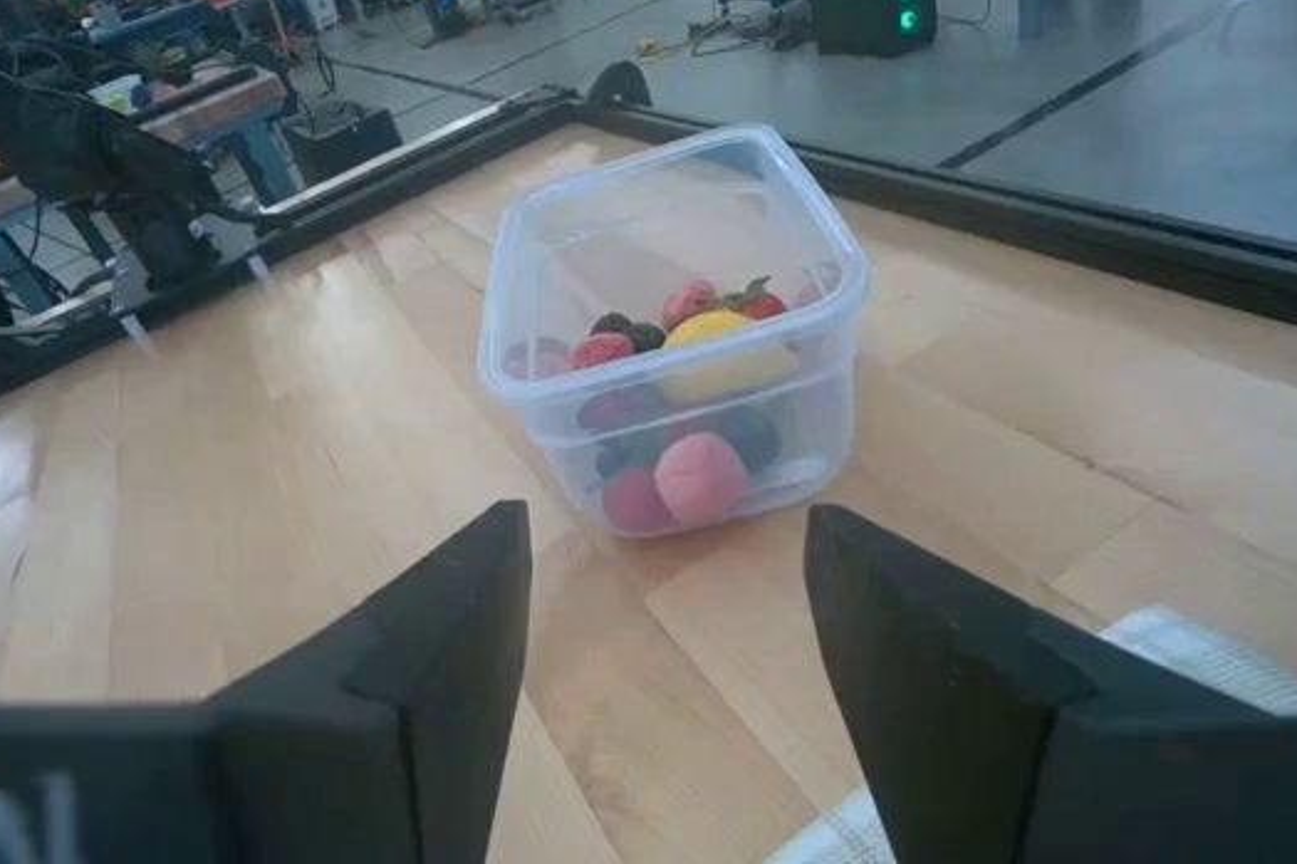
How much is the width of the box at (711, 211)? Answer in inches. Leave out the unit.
4.5
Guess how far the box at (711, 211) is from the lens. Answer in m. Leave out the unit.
0.374
